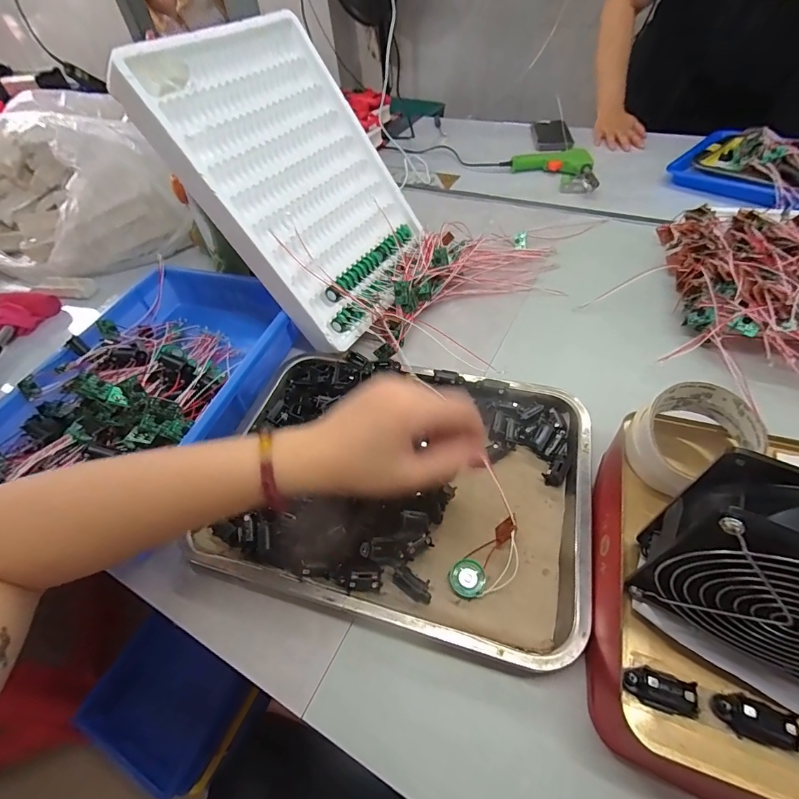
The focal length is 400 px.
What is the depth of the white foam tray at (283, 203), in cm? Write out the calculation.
Endpoints: (120, 48), (350, 348)
Actual size: about 46.9 cm
Size in pixels = sqrt((350 - 120)^2 + (348 - 48)^2) = 378 px
Distance from the camera = focal length * actual size / size in pixels = 400 * 46.9 / 378 = 49.6 cm
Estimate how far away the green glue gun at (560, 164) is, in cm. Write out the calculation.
Endpoints: (510, 169), (594, 163)
Actual size: about 16.5 cm
Size in pixels = sqrt((594 - 510)^2 + (169 - 163)^2) = 84 px
Distance from the camera = focal length * actual size / size in pixels = 400 * 16.5 / 84 = 78.6 cm
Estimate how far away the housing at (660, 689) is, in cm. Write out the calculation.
Endpoints: (622, 678), (698, 704)
Actual size: about 4.5 cm
Size in pixels = sqrt((698 - 622)^2 + (704 - 678)^2) = 80 px
Distance from the camera = focal length * actual size / size in pixels = 400 * 4.5 / 80 = 22.5 cm
